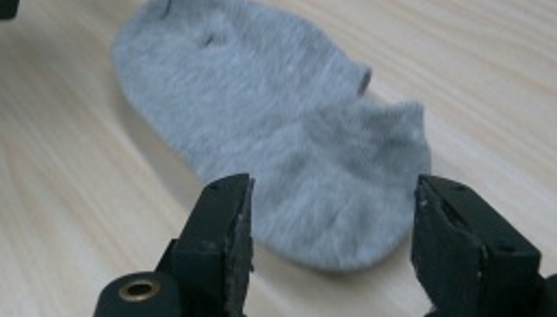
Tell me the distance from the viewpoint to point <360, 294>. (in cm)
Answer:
15.9 centimetres
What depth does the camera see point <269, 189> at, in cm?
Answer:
16.7 centimetres
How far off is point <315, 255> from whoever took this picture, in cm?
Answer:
15.6 centimetres
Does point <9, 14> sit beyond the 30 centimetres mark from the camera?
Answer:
No
